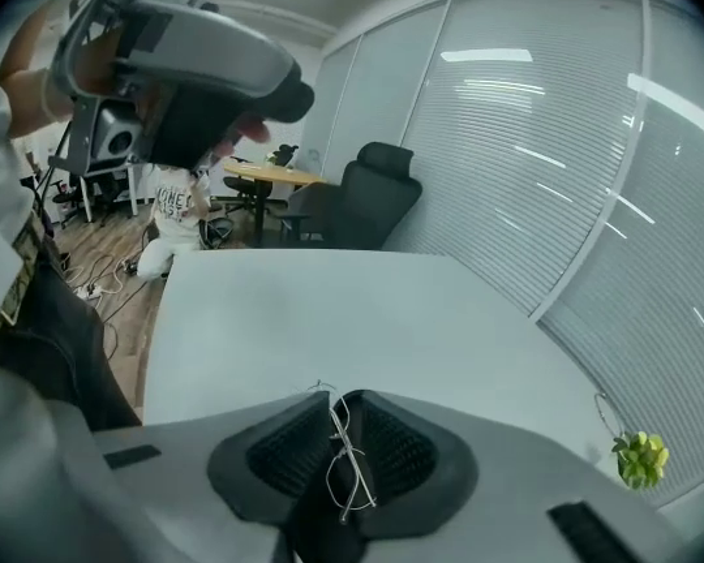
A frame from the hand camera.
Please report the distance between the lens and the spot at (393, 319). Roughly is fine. I'd estimate 35 cm.
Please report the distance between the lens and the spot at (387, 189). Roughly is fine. I'd estimate 98 cm.
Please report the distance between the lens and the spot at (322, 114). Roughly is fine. I'd estimate 181 cm.
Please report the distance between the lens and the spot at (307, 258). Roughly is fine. I'd estimate 44 cm.
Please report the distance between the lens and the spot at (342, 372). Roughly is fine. I'd estimate 23 cm.
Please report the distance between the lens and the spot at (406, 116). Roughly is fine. I'd estimate 96 cm.
